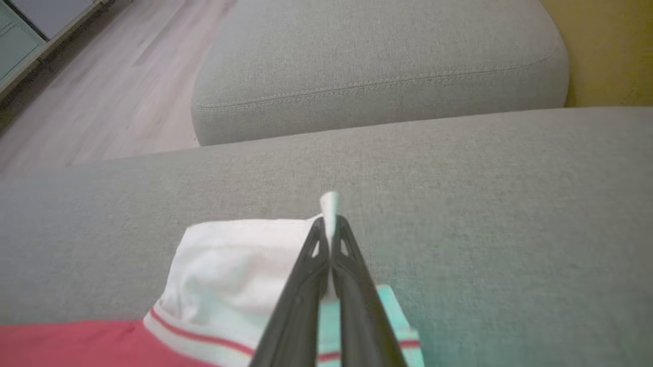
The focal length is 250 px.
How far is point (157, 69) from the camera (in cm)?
124.3
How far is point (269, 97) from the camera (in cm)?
34.6
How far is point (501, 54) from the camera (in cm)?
28.8
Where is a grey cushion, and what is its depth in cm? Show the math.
Position in the image: (320, 65)
Endpoints: (198, 75), (559, 36)
Size in pixels = √((559 − 198)² + (75 − 36)²) = 363 px
True size ≈ 50.8 cm
Distance from the camera = focal length × true size ÷ size in pixels = 250 × 50.8 ÷ 363 = 35.0 cm
